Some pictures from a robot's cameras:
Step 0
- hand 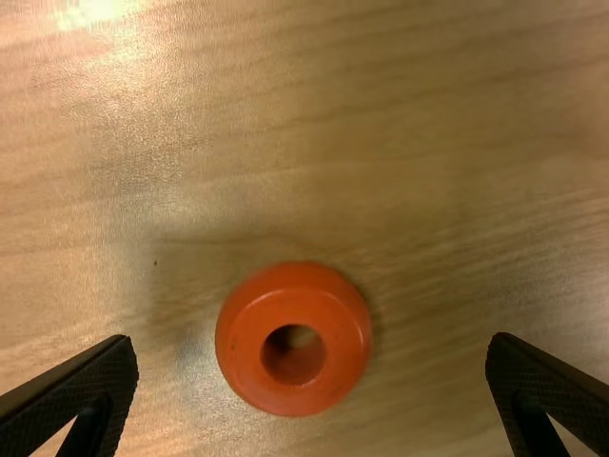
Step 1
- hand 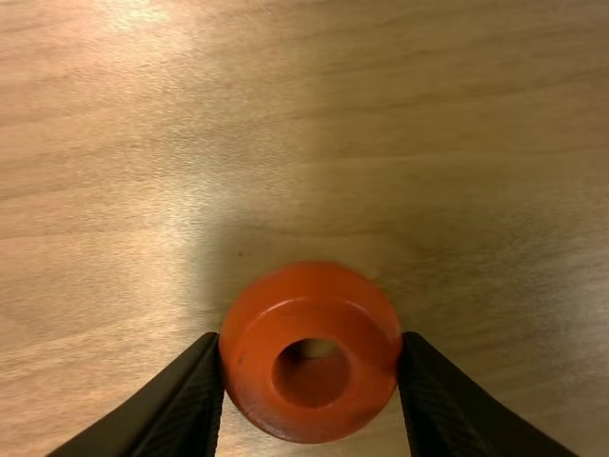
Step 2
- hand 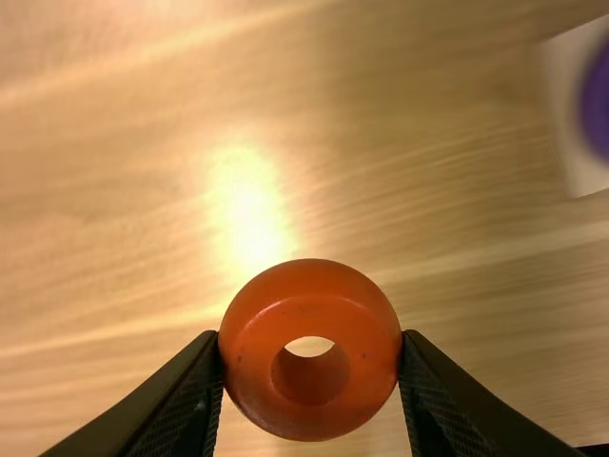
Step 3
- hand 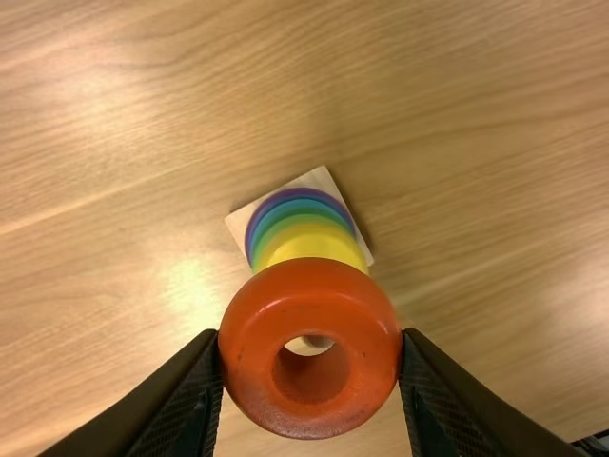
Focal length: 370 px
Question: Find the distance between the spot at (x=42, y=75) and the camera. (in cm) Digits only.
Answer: 26.6

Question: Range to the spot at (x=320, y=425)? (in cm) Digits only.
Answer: 9.0

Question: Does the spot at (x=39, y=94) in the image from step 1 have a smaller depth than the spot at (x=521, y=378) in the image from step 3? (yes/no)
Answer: yes

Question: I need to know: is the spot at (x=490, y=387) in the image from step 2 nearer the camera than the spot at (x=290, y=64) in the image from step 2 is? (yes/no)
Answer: no

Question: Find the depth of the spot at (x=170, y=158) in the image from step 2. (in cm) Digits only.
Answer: 22.1

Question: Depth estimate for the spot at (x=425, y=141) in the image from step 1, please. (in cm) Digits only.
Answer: 8.9

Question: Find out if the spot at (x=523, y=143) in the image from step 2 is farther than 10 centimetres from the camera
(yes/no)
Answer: yes

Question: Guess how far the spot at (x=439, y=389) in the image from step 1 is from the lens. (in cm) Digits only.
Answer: 6.6

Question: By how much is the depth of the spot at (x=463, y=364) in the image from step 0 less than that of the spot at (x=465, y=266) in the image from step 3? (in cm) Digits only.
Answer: 18.4

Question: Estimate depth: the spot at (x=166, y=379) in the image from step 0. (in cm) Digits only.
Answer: 11.6

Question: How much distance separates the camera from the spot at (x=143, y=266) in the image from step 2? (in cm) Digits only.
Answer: 24.7

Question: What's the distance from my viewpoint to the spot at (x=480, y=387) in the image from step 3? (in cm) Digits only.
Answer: 6.4

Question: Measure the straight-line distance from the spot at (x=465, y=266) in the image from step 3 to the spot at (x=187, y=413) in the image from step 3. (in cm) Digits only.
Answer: 28.0

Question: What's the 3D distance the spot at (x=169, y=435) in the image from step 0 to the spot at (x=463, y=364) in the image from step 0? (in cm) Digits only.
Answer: 9.9

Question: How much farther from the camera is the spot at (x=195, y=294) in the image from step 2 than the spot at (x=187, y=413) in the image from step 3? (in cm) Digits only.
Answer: 18.1

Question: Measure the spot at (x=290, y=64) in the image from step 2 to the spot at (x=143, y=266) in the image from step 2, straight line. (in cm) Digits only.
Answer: 15.9

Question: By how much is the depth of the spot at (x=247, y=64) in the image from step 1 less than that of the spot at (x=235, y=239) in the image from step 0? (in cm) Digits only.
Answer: 2.6

